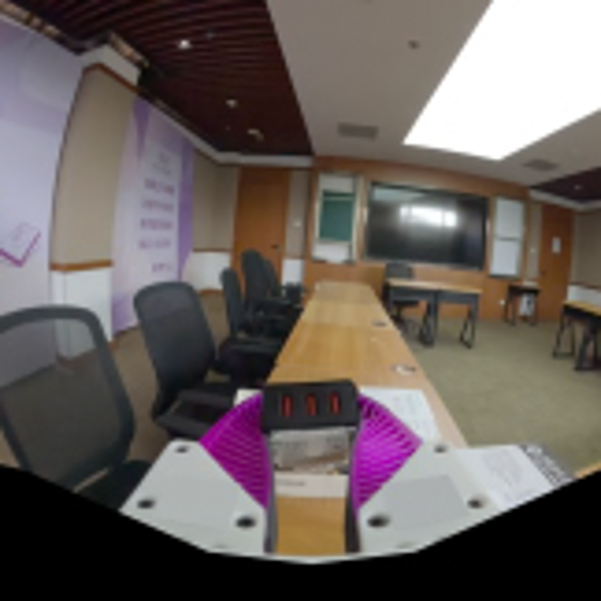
- the surface at (87,246) observed depth (meters): 2.2
- relative depth the surface at (432,380) wrt the surface at (183,320) (meters): 1.5
- the surface at (306,168) or the surface at (187,272) in front: surface at (187,272)
- the surface at (272,202) depth (meters): 5.6
